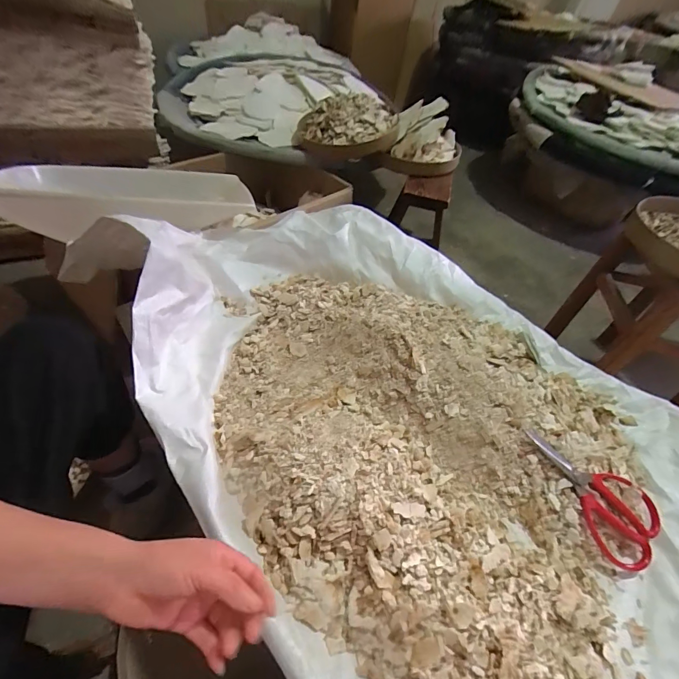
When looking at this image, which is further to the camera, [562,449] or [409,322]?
[409,322]

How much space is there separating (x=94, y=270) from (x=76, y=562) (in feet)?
1.470

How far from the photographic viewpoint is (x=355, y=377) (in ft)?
1.803

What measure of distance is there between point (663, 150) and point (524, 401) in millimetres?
1389

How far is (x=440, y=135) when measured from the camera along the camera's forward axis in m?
1.142

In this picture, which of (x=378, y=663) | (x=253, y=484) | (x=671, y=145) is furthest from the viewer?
(x=671, y=145)

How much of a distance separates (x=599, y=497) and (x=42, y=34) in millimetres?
1314

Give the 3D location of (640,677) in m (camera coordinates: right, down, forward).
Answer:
(0.295, 0.331, 0.359)

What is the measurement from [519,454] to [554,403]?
117 mm

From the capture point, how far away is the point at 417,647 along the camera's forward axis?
32.9 centimetres

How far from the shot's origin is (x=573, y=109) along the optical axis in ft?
4.913

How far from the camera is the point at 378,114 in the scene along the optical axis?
117.8cm

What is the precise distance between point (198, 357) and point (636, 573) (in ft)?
1.995

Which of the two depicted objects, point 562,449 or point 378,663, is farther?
point 562,449

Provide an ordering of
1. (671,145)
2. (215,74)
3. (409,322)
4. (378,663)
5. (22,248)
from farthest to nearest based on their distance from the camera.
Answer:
(215,74)
(671,145)
(22,248)
(409,322)
(378,663)

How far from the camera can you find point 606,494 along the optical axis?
0.453 m

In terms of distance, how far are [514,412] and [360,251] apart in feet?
1.258

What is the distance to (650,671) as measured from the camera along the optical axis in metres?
0.363

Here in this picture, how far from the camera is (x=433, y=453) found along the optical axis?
19.17 inches

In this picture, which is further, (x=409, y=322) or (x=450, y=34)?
(x=450, y=34)

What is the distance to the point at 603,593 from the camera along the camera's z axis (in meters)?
0.404

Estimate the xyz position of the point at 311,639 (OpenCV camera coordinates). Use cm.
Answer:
(-2.6, 27.8, 34.0)

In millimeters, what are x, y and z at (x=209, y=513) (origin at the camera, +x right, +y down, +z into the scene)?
(-139, 185, 391)
